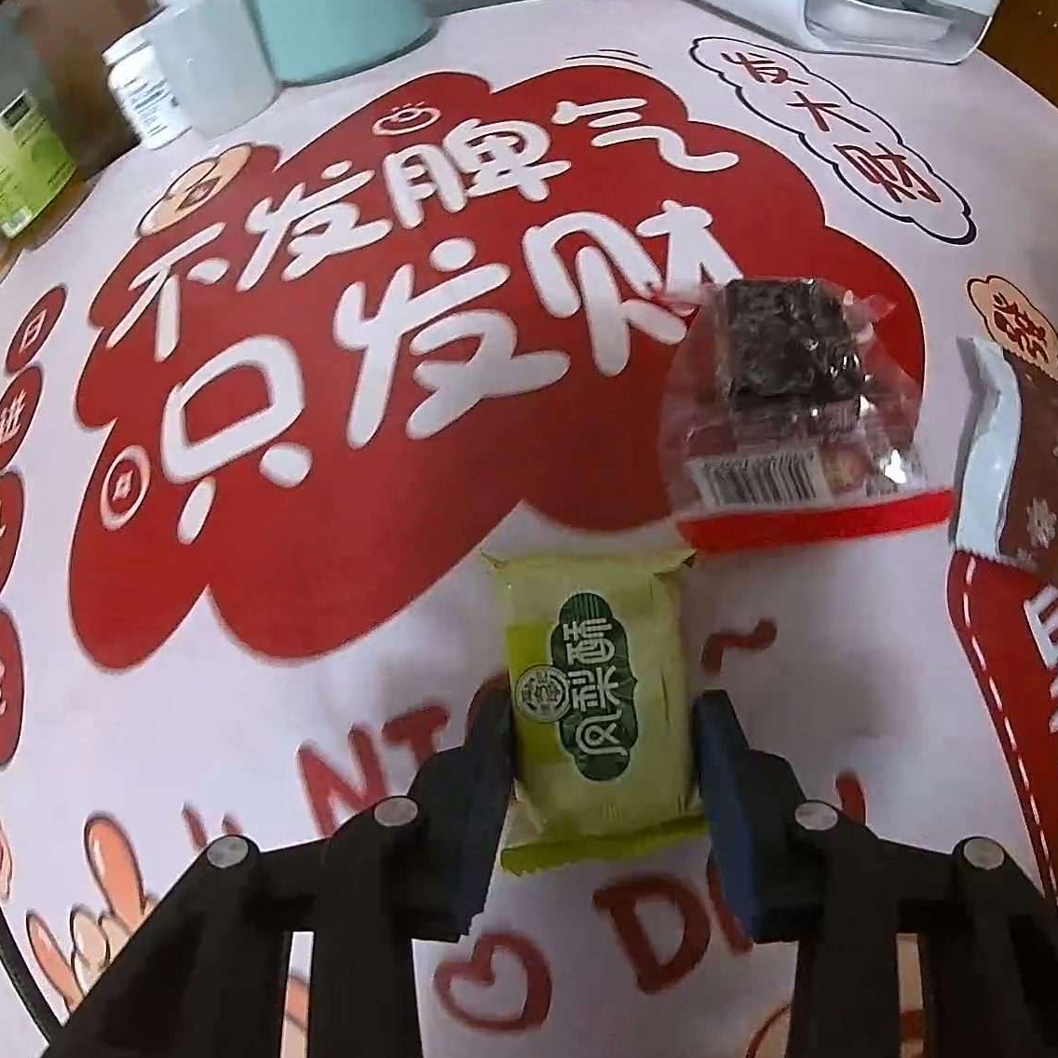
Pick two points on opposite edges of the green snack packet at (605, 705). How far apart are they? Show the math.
Actual size ≈ 3.6 cm
Edges: (512, 710), (689, 701)
Size in the image = √((689 − 512)² + (710 − 701)²) = 177 px
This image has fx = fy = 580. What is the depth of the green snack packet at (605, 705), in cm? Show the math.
Distance = focal length × actual size ÷ size in the image = 580 × 3.6 ÷ 177 = 11.8 cm
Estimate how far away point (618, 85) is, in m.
0.219
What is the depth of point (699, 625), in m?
0.138
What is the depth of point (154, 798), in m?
0.120
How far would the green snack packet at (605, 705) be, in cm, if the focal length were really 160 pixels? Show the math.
Distance = focal length × actual size ÷ size in the image = 160 × 3.6 ÷ 177 = 3.3 cm
